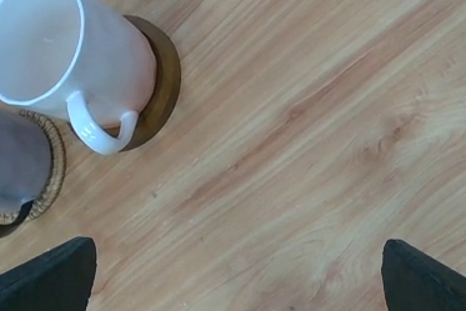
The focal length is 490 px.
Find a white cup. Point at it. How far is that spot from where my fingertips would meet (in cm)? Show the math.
Where the fingertips would meet: pixel (236, 251), depth ~ 14.9 cm
White cup: pixel (101, 75), depth ~ 31.0 cm
Ahead = object depth - fingertip depth = 31.0 - 14.9 = 16.1 cm
Right of the fingertips ~ -9.3 cm
Down from the fingertips ~ -9.1 cm
Distance = sqrt(ahead**2 + right**2 + down**2) = sqrt(16.1**2 + (-9.3)**2 + (-9.1)**2) = 20.7 cm
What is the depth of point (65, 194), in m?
0.404
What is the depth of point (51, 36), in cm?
34.0
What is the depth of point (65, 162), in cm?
40.7
